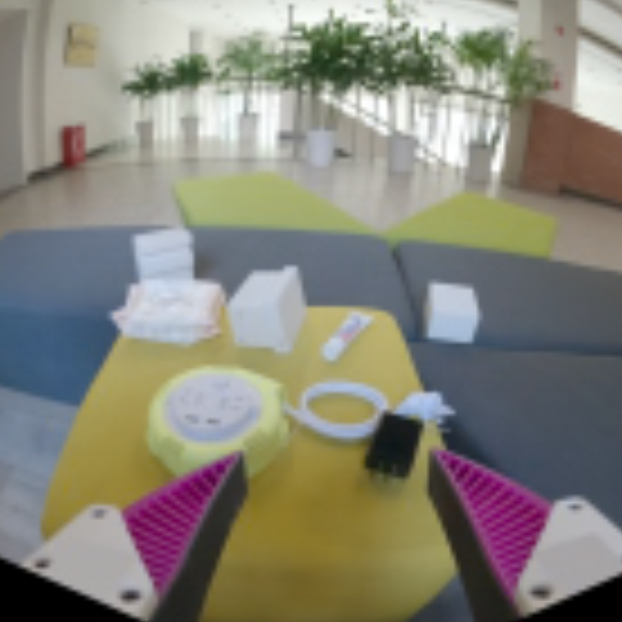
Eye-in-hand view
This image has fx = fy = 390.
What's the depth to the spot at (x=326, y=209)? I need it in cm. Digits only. 124.3
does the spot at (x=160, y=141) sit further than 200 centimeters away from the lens Yes.
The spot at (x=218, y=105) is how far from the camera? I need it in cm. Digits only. 542.7
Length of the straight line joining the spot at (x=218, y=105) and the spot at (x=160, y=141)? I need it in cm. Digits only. 108.5
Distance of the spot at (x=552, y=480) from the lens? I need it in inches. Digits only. 14.8
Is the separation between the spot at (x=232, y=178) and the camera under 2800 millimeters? Yes.
